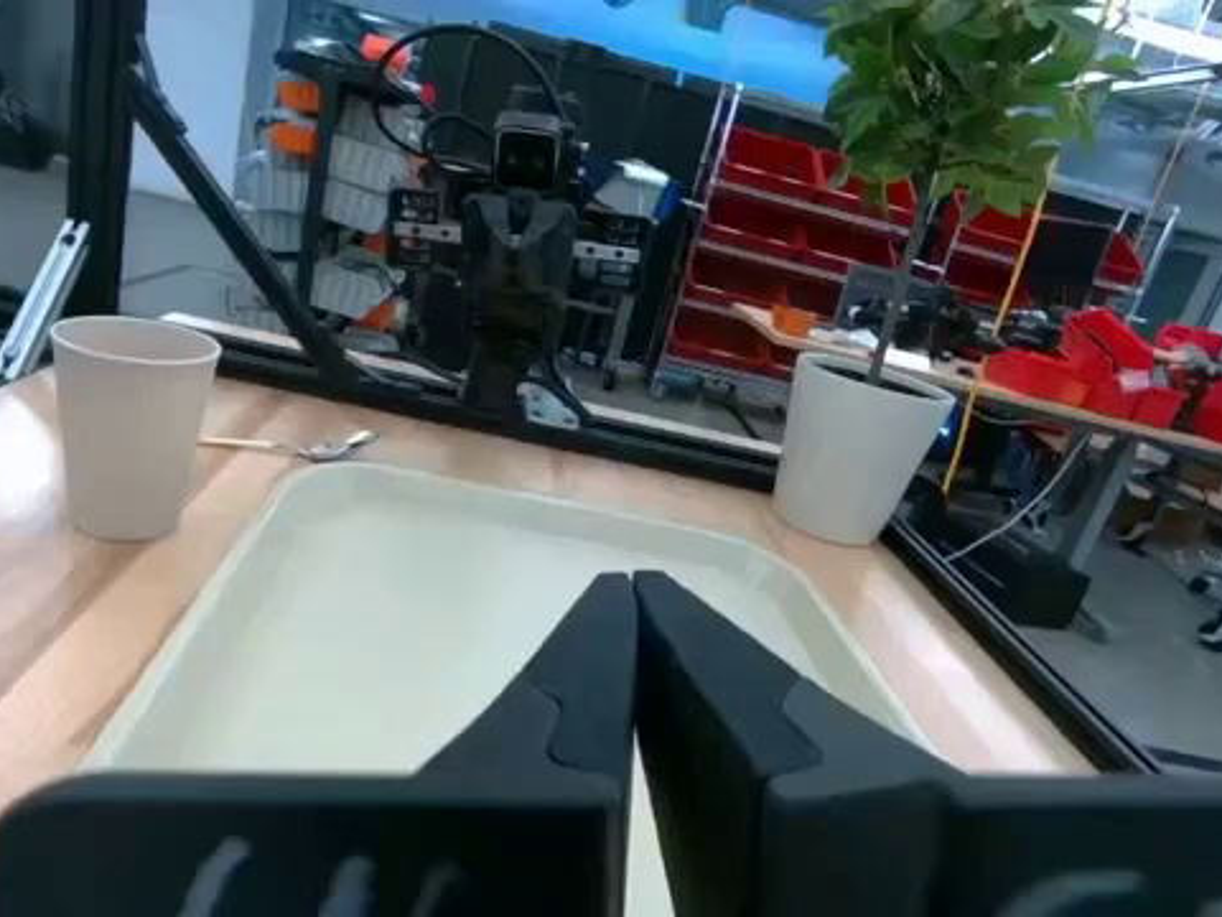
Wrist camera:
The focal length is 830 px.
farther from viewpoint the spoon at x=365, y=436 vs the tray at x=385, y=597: spoon
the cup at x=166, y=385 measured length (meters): 0.120
